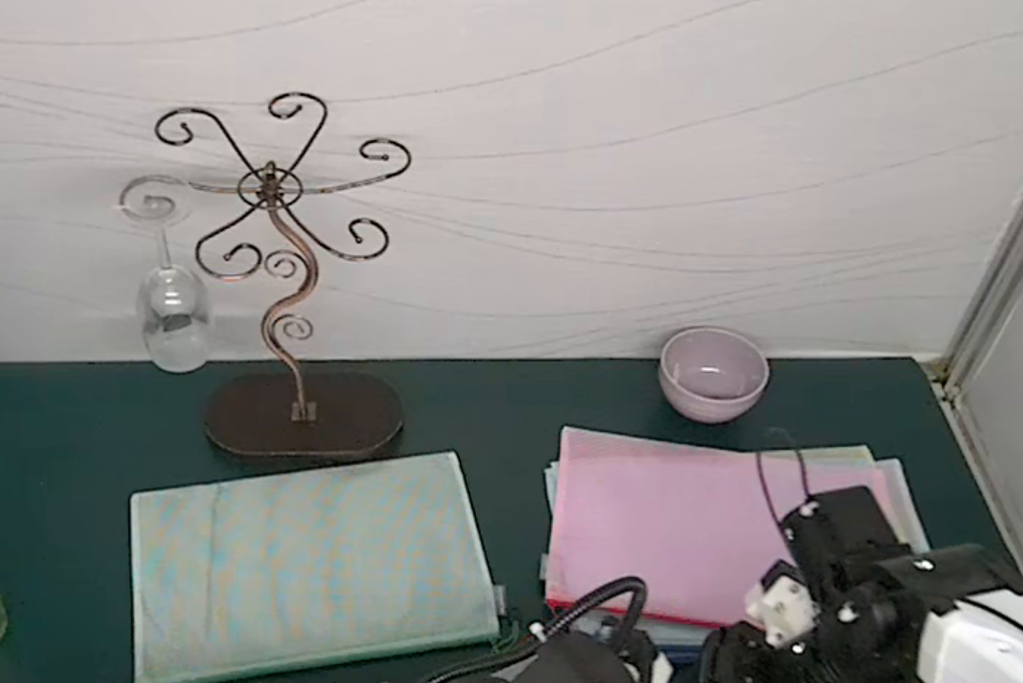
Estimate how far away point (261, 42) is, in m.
0.973
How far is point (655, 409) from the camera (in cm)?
120.5
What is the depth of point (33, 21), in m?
0.943
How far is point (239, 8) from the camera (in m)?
0.939
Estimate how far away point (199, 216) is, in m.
0.899
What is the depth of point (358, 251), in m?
0.892
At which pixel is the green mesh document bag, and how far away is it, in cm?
(345, 567), 103.5 cm
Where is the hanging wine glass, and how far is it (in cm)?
(174, 303), 98.0 cm
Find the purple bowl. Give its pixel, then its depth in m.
(708, 373), 1.197 m
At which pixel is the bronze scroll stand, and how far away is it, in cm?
(291, 413), 117.7 cm
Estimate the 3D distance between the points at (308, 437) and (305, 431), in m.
0.010
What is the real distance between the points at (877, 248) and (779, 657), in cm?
59.8
